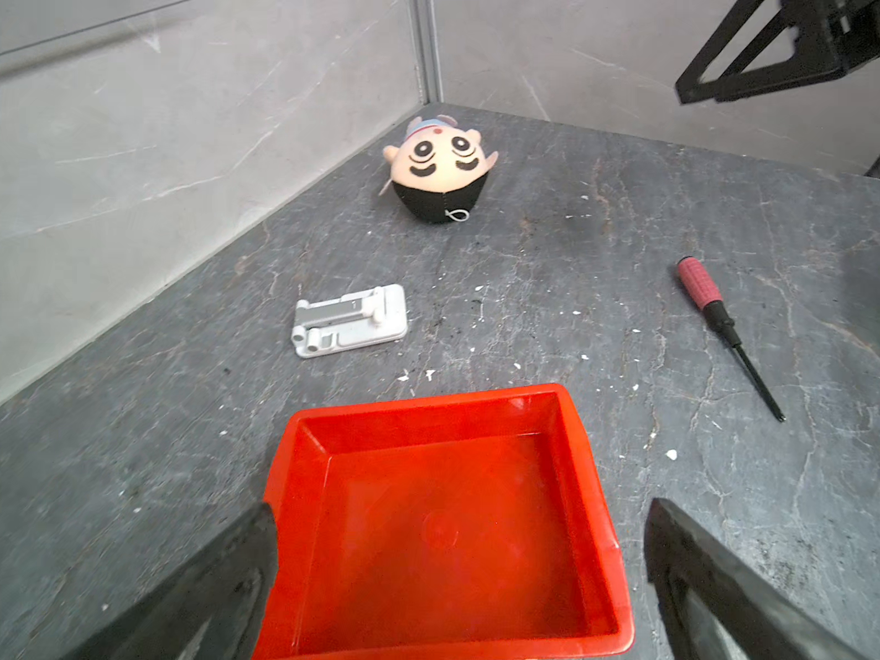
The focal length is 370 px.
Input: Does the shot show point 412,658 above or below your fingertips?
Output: Below.
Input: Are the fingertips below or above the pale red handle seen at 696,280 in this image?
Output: Below.
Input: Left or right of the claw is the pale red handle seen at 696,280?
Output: Right.
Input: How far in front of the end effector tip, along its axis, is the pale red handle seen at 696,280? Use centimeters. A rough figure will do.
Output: 28 centimeters.
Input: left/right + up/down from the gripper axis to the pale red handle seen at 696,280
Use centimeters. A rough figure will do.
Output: 24 centimeters right and 5 centimeters down.
